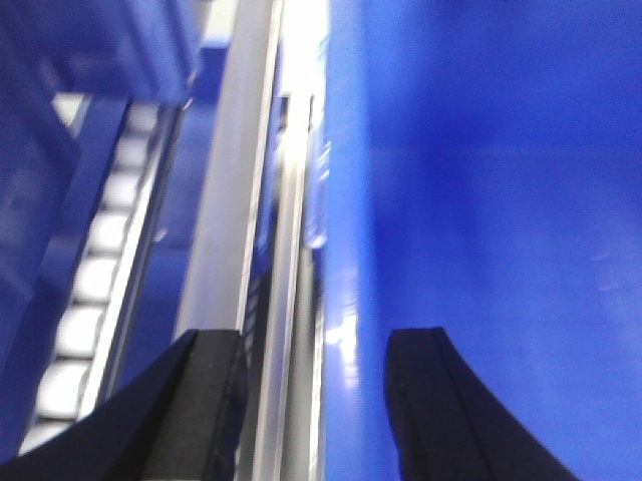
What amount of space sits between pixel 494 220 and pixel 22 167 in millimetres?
313

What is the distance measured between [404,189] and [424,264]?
60 mm

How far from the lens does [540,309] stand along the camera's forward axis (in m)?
0.32

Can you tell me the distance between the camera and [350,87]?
20.2 cm

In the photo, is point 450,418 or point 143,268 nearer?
point 450,418

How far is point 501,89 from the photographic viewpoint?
1.053ft

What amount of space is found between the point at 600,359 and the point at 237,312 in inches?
8.71

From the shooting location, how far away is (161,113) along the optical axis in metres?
0.44

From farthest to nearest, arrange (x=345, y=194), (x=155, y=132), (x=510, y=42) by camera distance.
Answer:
(x=155, y=132) > (x=510, y=42) > (x=345, y=194)

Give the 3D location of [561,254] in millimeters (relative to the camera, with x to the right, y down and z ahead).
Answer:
(170, 24, 337)

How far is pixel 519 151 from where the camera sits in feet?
1.22

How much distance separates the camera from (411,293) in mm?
321

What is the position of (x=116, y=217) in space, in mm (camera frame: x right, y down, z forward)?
(-144, -1, 371)

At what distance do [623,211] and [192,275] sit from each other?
0.981ft

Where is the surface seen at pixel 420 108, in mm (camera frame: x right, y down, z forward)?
(76, -75, 338)

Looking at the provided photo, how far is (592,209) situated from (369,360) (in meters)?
0.27

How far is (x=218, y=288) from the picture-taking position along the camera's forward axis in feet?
1.00

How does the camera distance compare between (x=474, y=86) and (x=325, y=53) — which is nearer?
(x=325, y=53)

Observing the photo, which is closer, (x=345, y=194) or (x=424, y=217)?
(x=345, y=194)

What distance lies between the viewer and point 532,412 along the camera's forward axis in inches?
11.18

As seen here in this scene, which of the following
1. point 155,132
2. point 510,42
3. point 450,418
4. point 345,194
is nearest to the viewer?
point 450,418

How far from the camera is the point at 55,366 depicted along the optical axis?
30.3cm

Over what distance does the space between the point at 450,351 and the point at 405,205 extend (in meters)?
0.26
